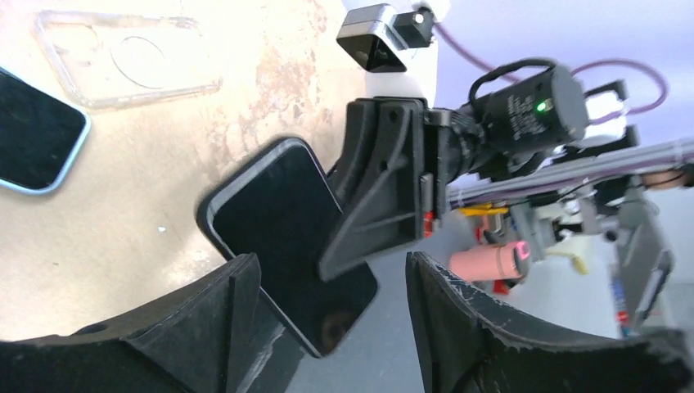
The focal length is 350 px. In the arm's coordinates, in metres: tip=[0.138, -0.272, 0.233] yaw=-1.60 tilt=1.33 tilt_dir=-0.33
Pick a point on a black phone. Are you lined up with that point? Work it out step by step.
Black phone: at (271, 212)
Spot straight below the gripper: (128, 292)
Gap right in the picture ≈ 0.004 m
Gap up in the picture ≈ 0.032 m
Picture right, in the arm's axes = (cos(yaw), sin(yaw)) = (cos(-1.60), sin(-1.60)) = (-0.029, -1.000)
Picture up, in the arm's axes = (-sin(yaw), cos(yaw)) = (1.000, -0.029)
Move = gap right * picture right + gap up * picture up = 0.004 * (-0.029, -1.000) + 0.032 * (1.000, -0.029) = (0.032, -0.005) m
Target = tip + move = (0.138, -0.272) + (0.032, -0.005) = (0.170, -0.277) m
Length of the move = sqrt(0.032^2 + (-0.005)^2) = 0.032 m
Lined up (within 0.02 m)? 0.032 >= 0.02, so no
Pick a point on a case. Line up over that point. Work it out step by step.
Case: at (128, 59)
Spot straight below the gripper: (128, 292)
Gap right in the picture ≈ -0.044 m
Gap up in the picture ≈ 0.204 m
Picture right, in the arm's axes = (cos(yaw), sin(yaw)) = (cos(-1.60), sin(-1.60)) = (-0.029, -1.000)
Picture up, in the arm's axes = (-sin(yaw), cos(yaw)) = (1.000, -0.029)
Move = gap right * picture right + gap up * picture up = -0.044 * (-0.029, -1.000) + 0.204 * (1.000, -0.029) = (0.205, 0.038) m
Target = tip + move = (0.138, -0.272) + (0.205, 0.038) = (0.343, -0.234) m
Length of the move = sqrt(0.205^2 + 0.038^2) = 0.208 m
Already lined up (within 0.02 m)? 0.208 >= 0.02, so no
